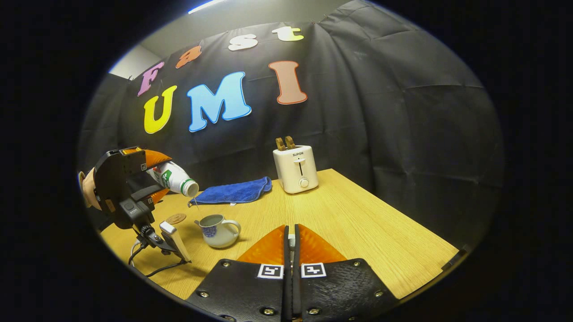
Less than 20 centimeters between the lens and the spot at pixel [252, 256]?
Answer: yes
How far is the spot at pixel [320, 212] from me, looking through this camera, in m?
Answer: 0.339 meters
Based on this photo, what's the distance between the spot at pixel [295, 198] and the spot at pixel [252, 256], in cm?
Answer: 39.8 centimeters
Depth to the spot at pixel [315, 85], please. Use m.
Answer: 0.694 meters
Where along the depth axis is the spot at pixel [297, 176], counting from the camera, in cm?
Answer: 48.7 centimeters
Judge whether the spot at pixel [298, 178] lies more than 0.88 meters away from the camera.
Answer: no
